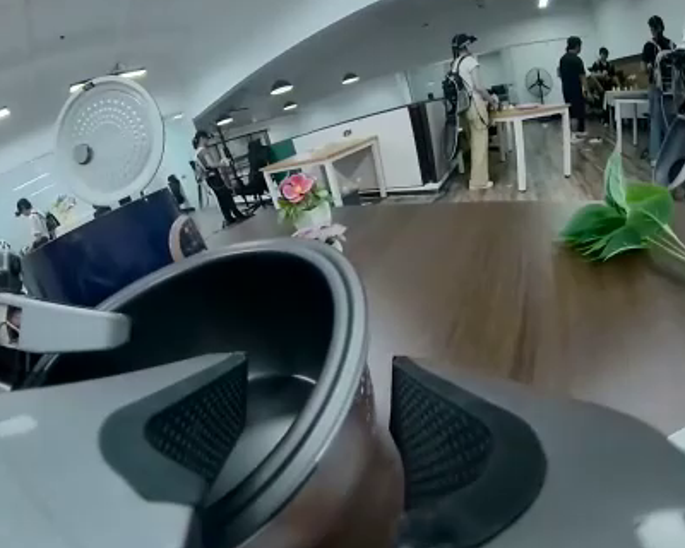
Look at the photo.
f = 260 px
Given 30 inches, is the spot at (x=273, y=9) nearer the camera than that? No.
Given 60 inches, is the spot at (x=550, y=182) nearer the camera than that? No.
Given 5 inches, is the spot at (x=492, y=343) nearer the camera than that? No.
Given 29 inches, is the spot at (x=95, y=125) nearer the camera than that? Yes.
